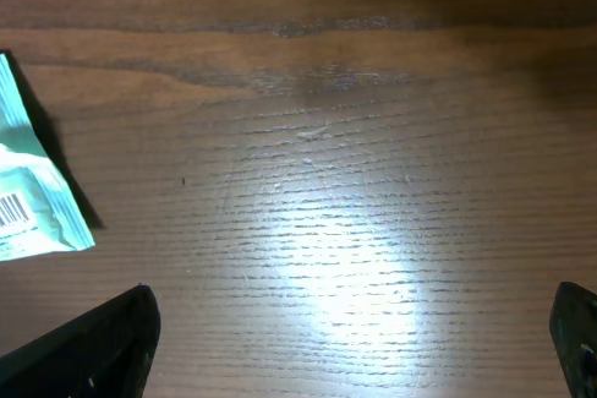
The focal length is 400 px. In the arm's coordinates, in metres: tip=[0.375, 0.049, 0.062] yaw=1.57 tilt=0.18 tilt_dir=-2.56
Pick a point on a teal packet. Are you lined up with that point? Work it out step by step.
Teal packet: at (21, 216)
Going straight down, the gripper lands at: (365, 210)
Offset right in the image ≈ -0.146 m
Offset up in the image ≈ -0.004 m
Image right, in the arm's axes = (cos(yaw), sin(yaw)) = (cos(1.57), sin(1.57)) = (0.001, 1.000)
Image up, in the arm's axes = (-sin(yaw), cos(yaw)) = (-1.000, 0.001)
Move = offset right × image right + offset up × image up = -0.146 × (0.001, 1.000) + (-0.004) × (-1.000, 0.001) = (0.004, -0.146) m
New position = tip + move = (0.375, 0.049) + (0.004, -0.146) = (0.379, -0.097) m
Distance to move = √(0.004² + (-0.146)²) = 0.146 m
Lined up (within 0.02 m)? 0.146 ≥ 0.02, so no
